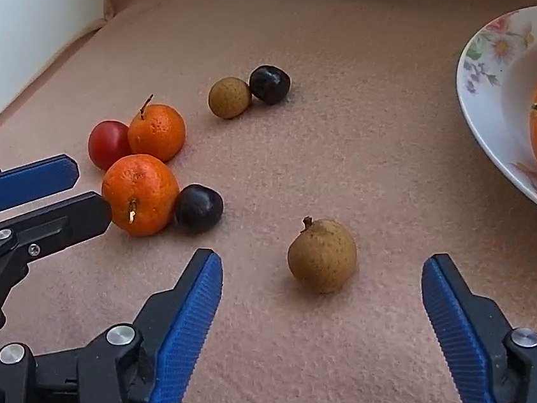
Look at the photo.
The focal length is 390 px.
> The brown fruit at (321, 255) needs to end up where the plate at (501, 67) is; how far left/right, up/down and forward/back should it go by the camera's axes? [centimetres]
Right by 10.0 cm, up by 8.6 cm, forward by 5.4 cm
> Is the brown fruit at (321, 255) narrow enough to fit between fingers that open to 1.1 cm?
No
